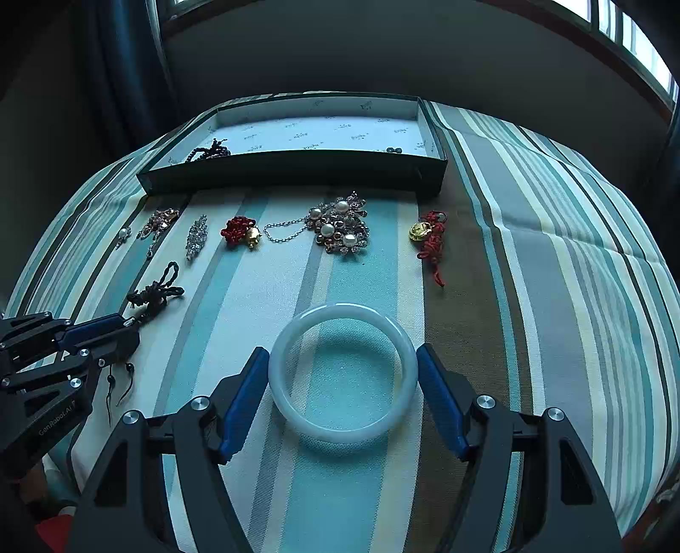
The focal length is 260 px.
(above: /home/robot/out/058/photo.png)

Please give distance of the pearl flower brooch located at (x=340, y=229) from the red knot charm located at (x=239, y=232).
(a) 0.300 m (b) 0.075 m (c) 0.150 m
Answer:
(b) 0.075 m
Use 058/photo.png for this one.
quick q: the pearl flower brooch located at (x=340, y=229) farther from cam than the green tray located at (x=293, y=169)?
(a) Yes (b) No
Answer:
(b) No
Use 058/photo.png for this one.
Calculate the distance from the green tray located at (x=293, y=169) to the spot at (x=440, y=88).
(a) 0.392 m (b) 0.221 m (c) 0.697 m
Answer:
(c) 0.697 m
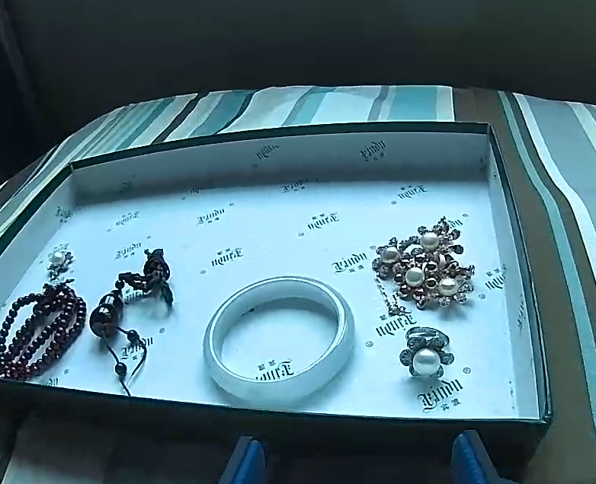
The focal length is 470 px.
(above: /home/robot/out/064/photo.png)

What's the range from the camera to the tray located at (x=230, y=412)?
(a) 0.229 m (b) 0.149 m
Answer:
(b) 0.149 m
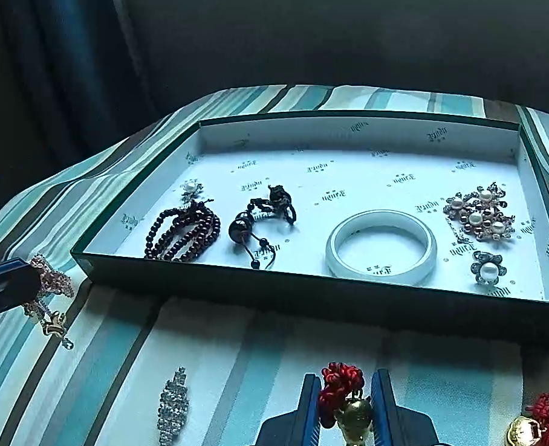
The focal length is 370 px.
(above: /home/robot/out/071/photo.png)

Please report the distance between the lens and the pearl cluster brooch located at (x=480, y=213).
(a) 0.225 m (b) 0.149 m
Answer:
(a) 0.225 m
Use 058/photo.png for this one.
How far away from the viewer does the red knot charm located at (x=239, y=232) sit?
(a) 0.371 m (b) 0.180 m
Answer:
(b) 0.180 m
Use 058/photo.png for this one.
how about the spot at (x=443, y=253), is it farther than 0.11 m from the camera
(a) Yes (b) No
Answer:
(a) Yes
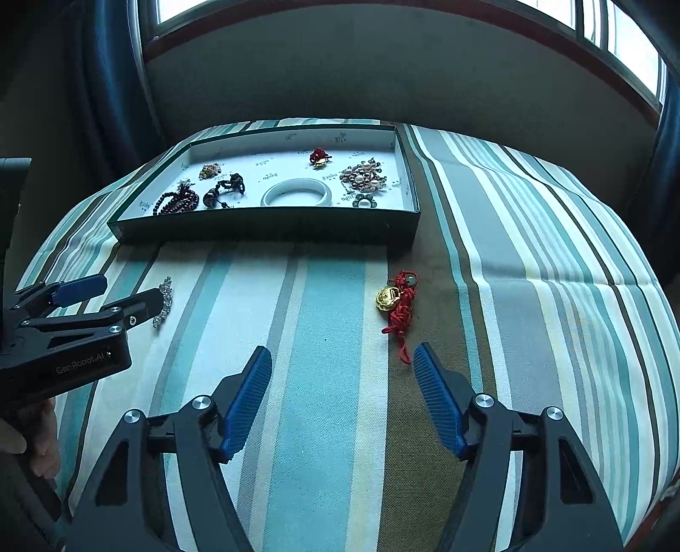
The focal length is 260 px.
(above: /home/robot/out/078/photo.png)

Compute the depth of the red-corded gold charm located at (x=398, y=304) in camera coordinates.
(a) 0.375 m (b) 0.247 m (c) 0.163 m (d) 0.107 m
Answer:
(c) 0.163 m
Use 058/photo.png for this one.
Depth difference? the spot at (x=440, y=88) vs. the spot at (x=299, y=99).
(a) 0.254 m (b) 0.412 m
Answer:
(a) 0.254 m
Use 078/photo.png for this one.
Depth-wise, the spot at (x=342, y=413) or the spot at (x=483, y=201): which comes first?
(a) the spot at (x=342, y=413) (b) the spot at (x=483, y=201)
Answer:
(a) the spot at (x=342, y=413)
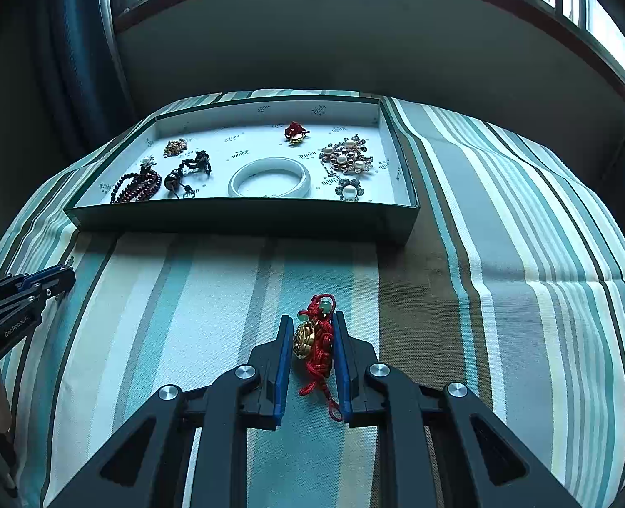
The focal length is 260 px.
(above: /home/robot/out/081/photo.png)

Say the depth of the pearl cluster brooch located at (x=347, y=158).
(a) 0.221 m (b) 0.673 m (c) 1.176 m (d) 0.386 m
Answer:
(a) 0.221 m
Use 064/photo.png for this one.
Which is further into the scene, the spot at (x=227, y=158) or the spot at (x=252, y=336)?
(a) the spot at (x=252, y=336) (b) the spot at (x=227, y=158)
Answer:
(b) the spot at (x=227, y=158)
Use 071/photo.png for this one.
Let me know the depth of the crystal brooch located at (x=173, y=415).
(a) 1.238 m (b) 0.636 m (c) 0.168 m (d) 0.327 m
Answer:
(c) 0.168 m
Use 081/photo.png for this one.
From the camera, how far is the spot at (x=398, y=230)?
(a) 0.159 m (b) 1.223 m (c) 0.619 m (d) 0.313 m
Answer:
(a) 0.159 m
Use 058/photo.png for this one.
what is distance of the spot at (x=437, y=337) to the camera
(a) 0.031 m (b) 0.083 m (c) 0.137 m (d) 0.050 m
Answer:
(c) 0.137 m
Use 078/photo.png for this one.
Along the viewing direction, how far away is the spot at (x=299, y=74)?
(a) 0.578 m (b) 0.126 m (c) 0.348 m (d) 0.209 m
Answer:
(a) 0.578 m
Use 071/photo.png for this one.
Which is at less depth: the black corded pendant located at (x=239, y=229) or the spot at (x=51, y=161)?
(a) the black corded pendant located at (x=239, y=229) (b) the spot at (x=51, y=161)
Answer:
(a) the black corded pendant located at (x=239, y=229)
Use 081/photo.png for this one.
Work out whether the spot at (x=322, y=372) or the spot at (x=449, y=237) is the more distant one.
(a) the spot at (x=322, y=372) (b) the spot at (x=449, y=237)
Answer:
(b) the spot at (x=449, y=237)
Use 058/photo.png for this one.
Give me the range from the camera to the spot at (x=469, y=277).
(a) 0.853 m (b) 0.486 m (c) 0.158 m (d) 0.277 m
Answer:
(c) 0.158 m
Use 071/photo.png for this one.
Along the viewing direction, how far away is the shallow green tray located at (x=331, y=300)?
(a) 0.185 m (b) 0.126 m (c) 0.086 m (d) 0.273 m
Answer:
(a) 0.185 m
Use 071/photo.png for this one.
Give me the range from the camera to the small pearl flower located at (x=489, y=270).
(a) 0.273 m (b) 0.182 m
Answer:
(b) 0.182 m
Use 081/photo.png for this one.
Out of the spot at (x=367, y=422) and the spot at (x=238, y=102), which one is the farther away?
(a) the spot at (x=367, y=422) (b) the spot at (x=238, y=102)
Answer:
(b) the spot at (x=238, y=102)
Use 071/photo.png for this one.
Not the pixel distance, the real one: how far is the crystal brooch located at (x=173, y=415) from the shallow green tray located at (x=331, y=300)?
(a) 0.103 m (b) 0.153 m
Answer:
(a) 0.103 m
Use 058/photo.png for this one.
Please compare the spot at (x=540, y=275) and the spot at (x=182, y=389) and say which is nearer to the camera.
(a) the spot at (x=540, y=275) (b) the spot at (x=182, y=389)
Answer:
(b) the spot at (x=182, y=389)
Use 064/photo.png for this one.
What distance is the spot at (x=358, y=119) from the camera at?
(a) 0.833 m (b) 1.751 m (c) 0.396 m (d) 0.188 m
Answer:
(c) 0.396 m
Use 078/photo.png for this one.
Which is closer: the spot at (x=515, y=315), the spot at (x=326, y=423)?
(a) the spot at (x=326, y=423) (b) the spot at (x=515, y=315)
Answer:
(a) the spot at (x=326, y=423)
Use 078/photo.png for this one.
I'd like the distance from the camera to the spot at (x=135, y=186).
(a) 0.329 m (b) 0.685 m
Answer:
(a) 0.329 m
